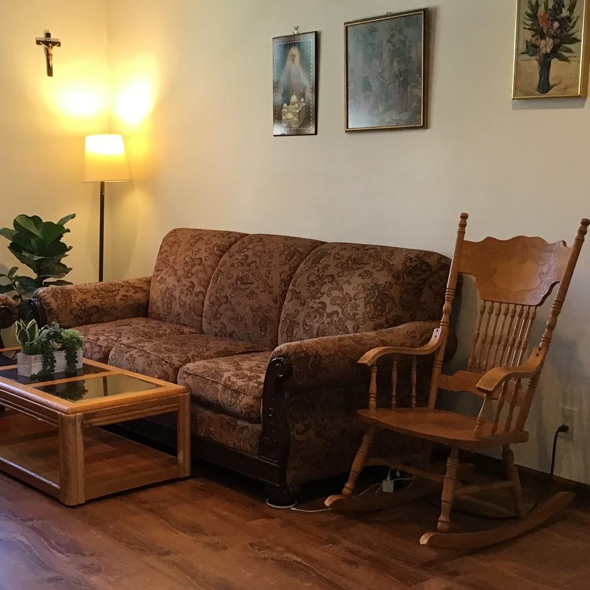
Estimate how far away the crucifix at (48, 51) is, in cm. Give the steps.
Edge pixels: (39, 37), (53, 76)
Actual span ≈ 25.0 cm
Apparent span = sqrt((53 - 39)^2 + (76 - 37)^2) = 41 px
Focal length ≈ 1000 px
Depth = focal length * actual span / apparent span = 1000 * 25.0 / 41 = 609.8 cm
